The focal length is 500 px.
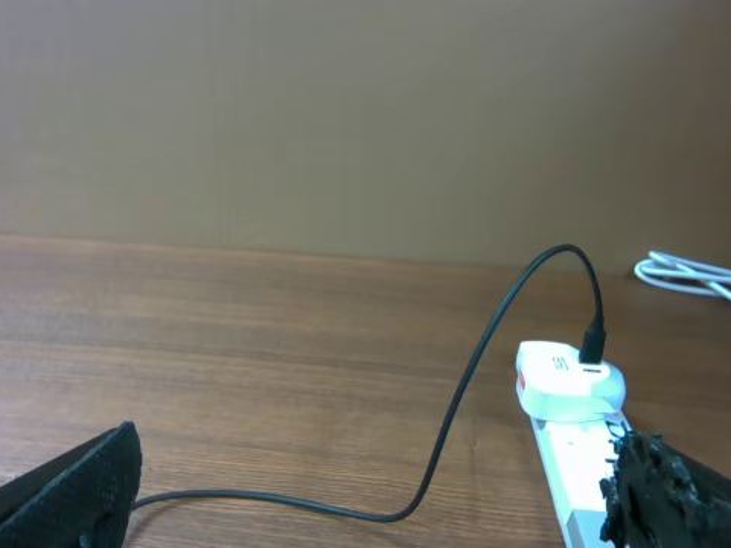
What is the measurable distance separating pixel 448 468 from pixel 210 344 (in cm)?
23.4

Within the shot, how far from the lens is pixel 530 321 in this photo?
50.0cm

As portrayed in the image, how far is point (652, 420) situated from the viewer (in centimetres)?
37.4

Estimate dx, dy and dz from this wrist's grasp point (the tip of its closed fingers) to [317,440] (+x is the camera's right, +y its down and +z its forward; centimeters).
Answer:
(-3.5, 8.1, 24.9)

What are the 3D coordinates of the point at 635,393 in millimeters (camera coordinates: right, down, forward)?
(225, 99, 402)

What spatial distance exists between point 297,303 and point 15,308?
27.1cm

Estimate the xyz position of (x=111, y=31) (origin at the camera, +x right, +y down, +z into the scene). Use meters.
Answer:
(-0.274, -0.263, 0.537)

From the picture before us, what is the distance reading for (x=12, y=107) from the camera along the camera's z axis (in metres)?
0.581

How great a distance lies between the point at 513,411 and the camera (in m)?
0.377

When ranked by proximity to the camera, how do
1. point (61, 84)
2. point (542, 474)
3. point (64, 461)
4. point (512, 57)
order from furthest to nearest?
1. point (61, 84)
2. point (512, 57)
3. point (542, 474)
4. point (64, 461)

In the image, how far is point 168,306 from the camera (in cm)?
50.0

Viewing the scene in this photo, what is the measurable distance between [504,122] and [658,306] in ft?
0.885

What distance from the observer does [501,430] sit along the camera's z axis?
0.359 m

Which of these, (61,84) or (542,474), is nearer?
(542,474)

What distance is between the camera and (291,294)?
1.751ft

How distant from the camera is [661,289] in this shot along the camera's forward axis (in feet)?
1.900

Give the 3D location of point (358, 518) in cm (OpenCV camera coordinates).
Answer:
(-0.4, 14.4, 29.0)

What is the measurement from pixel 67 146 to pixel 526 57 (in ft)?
1.771

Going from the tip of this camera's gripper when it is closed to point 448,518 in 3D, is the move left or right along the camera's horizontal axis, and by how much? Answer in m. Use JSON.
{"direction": "right", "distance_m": 0.047}

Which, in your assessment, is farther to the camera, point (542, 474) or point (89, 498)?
point (542, 474)

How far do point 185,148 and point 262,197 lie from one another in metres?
0.105

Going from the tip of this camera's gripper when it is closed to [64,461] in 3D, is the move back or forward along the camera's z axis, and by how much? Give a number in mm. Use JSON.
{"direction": "back", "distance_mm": 18}

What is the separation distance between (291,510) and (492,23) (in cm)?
48.7

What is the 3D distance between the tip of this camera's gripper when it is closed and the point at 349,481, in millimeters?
240

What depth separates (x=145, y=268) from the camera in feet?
1.893

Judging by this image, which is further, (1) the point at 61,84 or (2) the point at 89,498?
(1) the point at 61,84

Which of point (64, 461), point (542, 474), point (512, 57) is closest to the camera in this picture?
point (64, 461)
